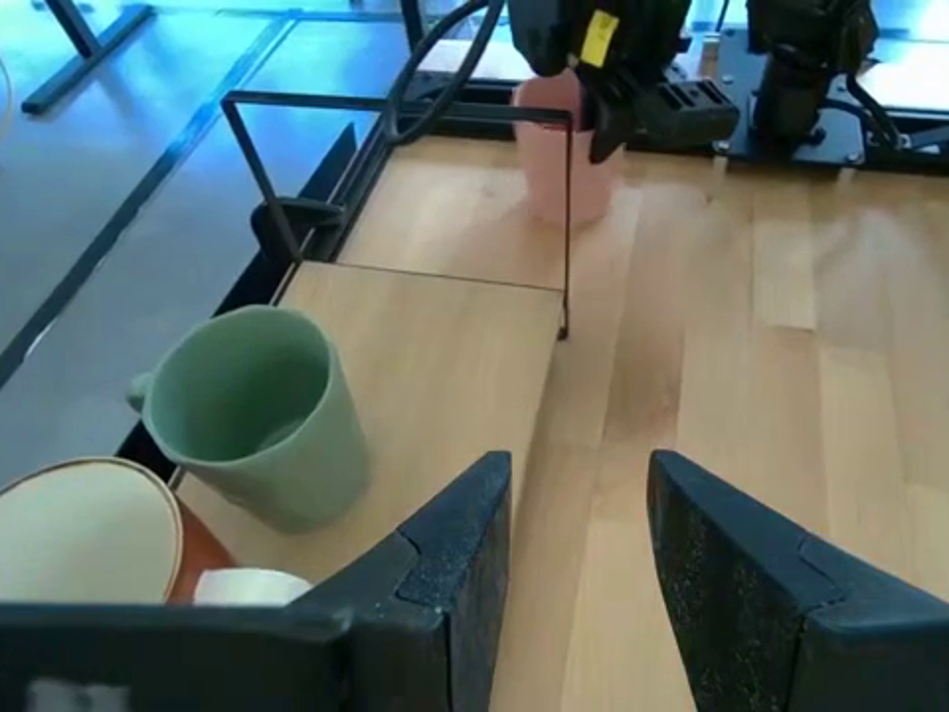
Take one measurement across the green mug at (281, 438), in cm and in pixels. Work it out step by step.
Physical size ~ 11.9 cm
Edges: (192, 331), (343, 512)
Apparent size = sqrt((343 - 192)**2 + (512 - 331)**2) = 236 px
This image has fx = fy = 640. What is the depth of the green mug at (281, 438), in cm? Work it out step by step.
Distance = focal length * physical size / apparent size = 640 * 11.9 / 236 = 32.3 cm
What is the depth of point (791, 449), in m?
0.407
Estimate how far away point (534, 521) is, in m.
0.388
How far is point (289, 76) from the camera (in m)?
2.262
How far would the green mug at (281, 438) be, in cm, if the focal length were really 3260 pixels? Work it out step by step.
Distance = focal length * physical size / apparent size = 3260 * 11.9 / 236 = 164.4 cm
